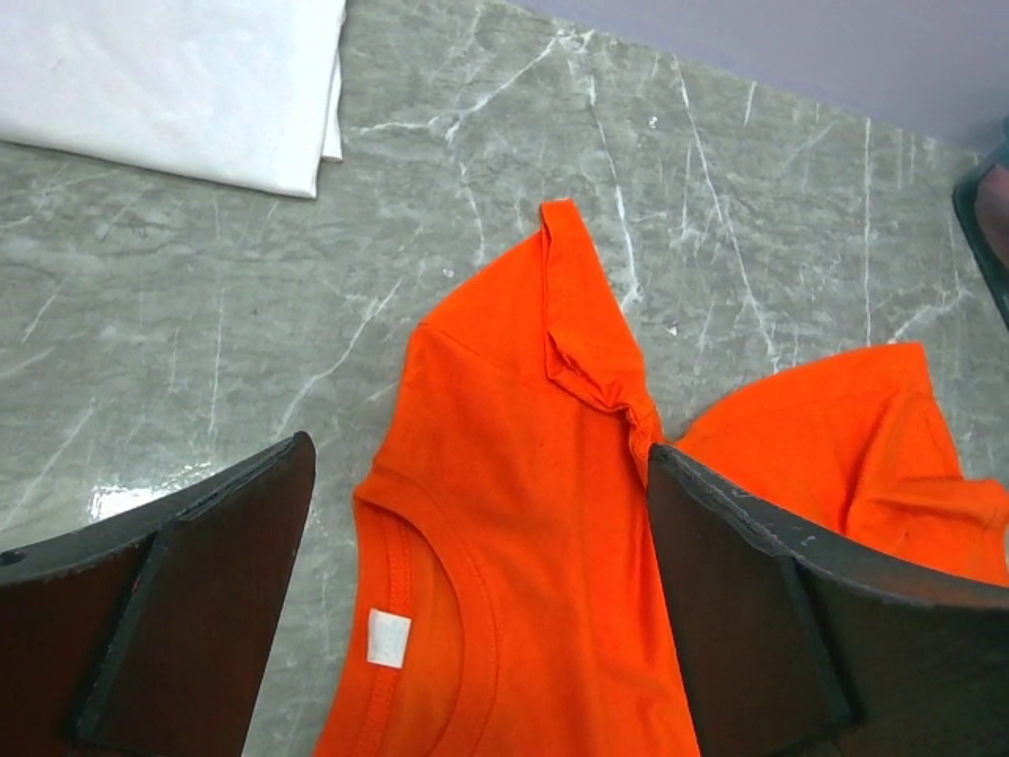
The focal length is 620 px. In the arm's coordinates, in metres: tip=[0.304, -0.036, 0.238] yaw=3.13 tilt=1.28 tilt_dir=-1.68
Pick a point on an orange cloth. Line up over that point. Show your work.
Orange cloth: pixel (502, 516)
Where the gripper would land: (359, 552)
Offset right in the image: about 0.083 m
Offset up in the image: about 0.026 m
Image right, in the arm's axes = (cos(yaw), sin(yaw)) = (cos(3.13), sin(3.13)) = (-1.000, 0.012)
Image up, in the arm's axes = (-sin(yaw), cos(yaw)) = (-0.012, -1.000)
Move = offset right * image right + offset up * image up = 0.083 * (-1.000, 0.012) + 0.026 * (-0.012, -1.000) = (-0.083, -0.025) m
New position = tip + move = (0.304, -0.036) + (-0.083, -0.025) = (0.221, -0.061) m
Length of the move = sqrt((-0.083)^2 + (-0.025)^2) = 0.087 m
Lined up to begin with (within 0.02 m)? 0.087 >= 0.02, so no
